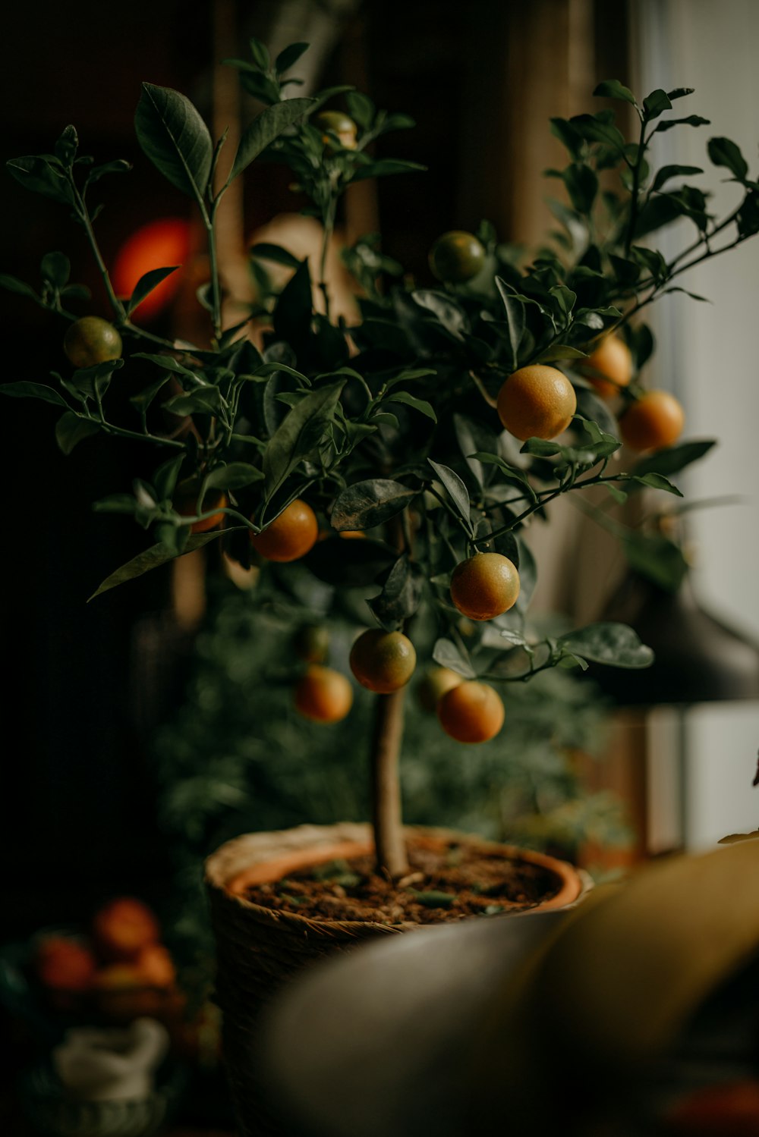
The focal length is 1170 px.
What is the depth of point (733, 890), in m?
0.390
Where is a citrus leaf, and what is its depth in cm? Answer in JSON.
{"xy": [152, 560], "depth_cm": 50.9}
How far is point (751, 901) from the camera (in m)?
0.385
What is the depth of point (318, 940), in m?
0.579
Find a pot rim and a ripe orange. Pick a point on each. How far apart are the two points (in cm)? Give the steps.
Pot rim: pixel (350, 846), depth ≈ 76.8 cm
Ripe orange: pixel (536, 403), depth ≈ 55.7 cm
Offset in the image plane ≈ 27.7 cm
Depth offset = 76.8 − 55.7 = 21.1 cm
Straight-line distance = √(offset in the image plane² + depth offset²) = √(27.7² + 21.1²) = 34.8 cm
